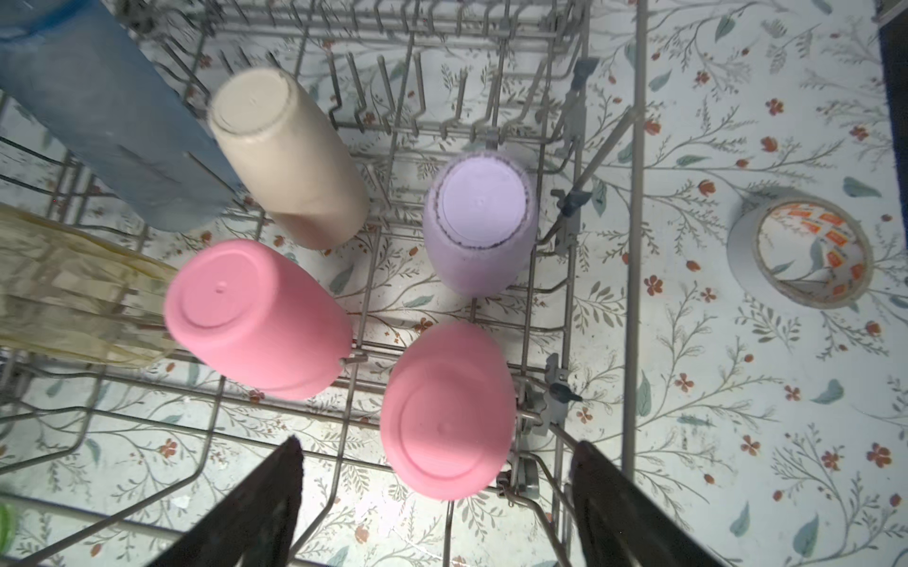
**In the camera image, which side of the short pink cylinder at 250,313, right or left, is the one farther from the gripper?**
left

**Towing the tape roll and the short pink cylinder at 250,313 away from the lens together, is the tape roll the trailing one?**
no

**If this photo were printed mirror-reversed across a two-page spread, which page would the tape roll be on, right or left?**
left

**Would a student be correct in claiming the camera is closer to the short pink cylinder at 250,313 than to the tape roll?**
yes

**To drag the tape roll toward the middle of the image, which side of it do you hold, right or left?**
left

